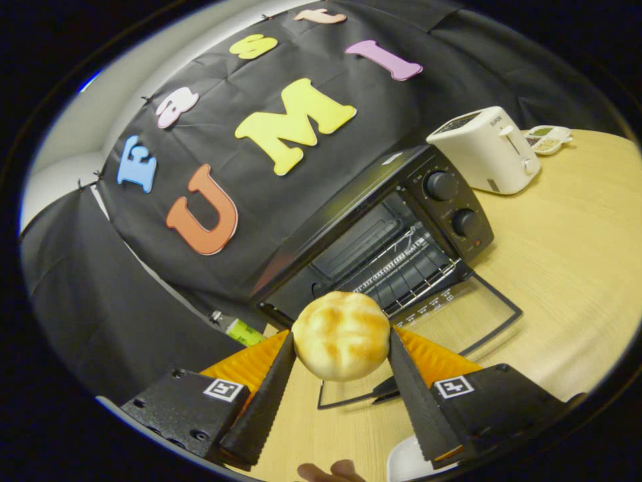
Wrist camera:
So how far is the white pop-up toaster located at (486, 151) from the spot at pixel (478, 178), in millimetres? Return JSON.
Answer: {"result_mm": 90}
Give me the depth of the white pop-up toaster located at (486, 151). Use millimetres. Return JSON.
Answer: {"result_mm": 228}
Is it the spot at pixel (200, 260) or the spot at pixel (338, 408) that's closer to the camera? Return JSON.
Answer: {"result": "spot at pixel (338, 408)"}
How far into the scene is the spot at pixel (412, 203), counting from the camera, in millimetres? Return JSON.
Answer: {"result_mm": 202}
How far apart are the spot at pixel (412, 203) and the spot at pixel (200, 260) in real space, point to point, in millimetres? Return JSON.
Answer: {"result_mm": 683}
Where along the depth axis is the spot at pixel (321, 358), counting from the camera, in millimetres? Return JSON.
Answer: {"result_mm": 106}
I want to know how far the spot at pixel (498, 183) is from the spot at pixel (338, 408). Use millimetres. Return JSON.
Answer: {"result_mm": 454}
